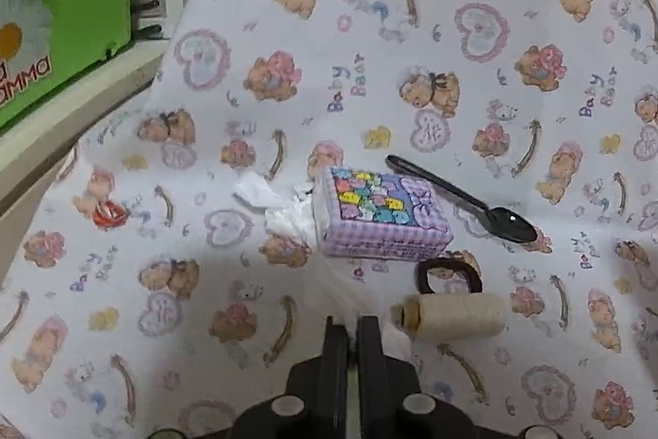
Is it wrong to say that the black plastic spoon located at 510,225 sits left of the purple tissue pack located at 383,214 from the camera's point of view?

Yes.

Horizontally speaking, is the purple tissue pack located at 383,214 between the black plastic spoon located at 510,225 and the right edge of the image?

No.

